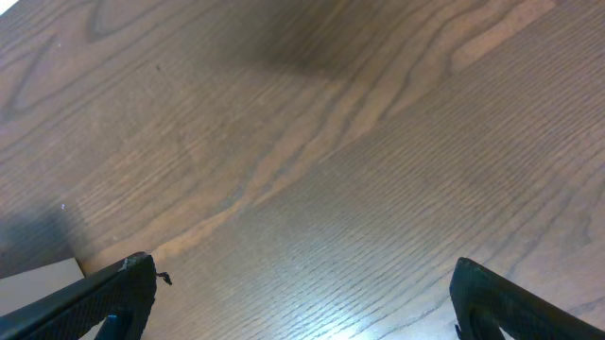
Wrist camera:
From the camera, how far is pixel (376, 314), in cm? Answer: 27.8 centimetres
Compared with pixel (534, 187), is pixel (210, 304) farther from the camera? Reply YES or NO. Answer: YES
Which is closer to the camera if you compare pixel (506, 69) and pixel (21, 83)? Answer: pixel (506, 69)
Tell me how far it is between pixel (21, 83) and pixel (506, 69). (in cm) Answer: 50.5 centimetres
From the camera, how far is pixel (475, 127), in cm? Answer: 27.0 centimetres
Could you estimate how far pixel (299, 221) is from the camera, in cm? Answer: 29.2 centimetres
